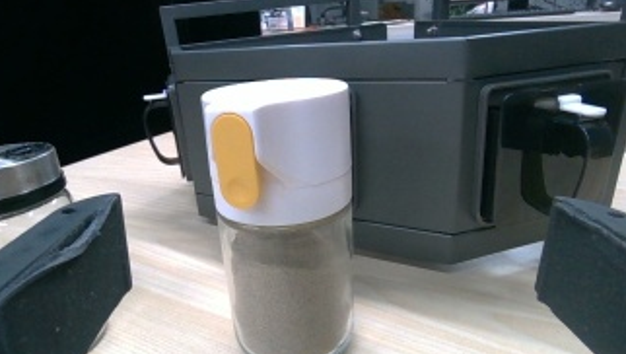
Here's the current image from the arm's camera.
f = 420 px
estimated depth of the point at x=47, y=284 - 0.06 m.
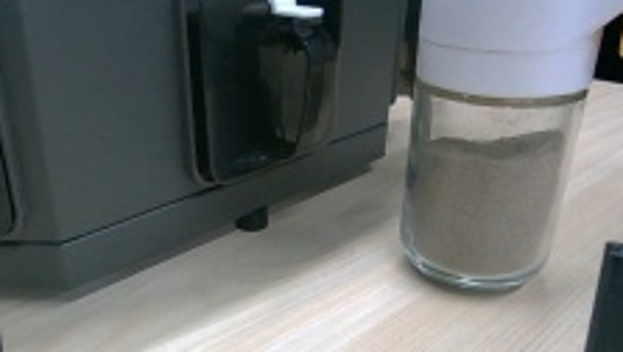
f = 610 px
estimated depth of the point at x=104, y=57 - 0.16 m.
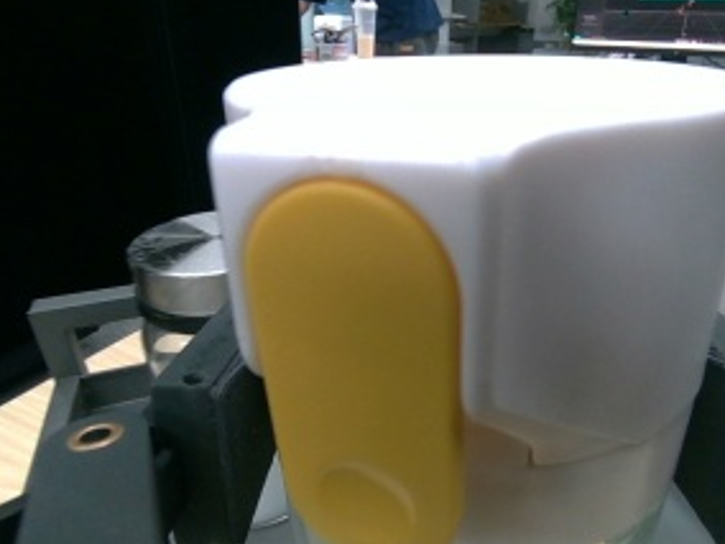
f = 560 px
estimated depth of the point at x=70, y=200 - 1.41 m.
